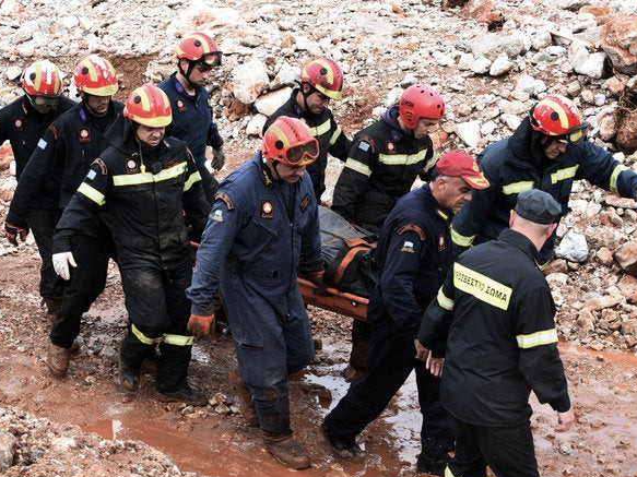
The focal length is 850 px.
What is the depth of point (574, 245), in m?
7.359
